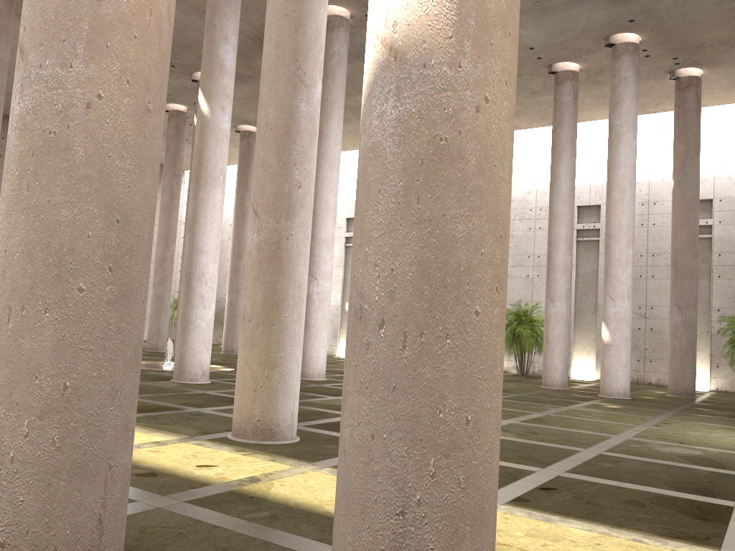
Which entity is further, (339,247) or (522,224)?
(339,247)

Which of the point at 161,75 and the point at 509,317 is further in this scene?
the point at 509,317

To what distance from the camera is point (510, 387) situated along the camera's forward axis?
1908 centimetres

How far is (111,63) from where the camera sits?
3343 mm

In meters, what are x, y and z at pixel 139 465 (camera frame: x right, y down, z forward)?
(-2.16, 1.80, 6.02)

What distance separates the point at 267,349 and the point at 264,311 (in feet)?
1.50

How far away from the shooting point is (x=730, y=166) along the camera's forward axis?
24370 mm

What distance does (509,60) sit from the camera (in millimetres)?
3116

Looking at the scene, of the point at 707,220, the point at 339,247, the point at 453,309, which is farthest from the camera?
the point at 339,247

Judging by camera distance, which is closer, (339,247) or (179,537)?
(179,537)

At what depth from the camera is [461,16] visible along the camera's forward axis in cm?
298

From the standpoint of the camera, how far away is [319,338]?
683 inches

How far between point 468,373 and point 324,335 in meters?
14.7

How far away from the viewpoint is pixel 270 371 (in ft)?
25.0

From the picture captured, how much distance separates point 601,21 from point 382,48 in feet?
56.7

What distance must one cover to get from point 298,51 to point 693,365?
17.1 metres

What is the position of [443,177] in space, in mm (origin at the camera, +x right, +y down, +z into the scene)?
(346, -448, 2910)

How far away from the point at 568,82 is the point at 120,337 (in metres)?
20.1

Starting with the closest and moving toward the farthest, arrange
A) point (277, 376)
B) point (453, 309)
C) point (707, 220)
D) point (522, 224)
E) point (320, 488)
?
point (453, 309), point (320, 488), point (277, 376), point (707, 220), point (522, 224)

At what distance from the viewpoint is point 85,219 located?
3.25 m

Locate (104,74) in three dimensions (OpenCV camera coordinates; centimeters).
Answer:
(-137, -105, 332)

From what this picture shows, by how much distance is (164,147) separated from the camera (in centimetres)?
3409

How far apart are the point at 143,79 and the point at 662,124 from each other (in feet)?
87.6
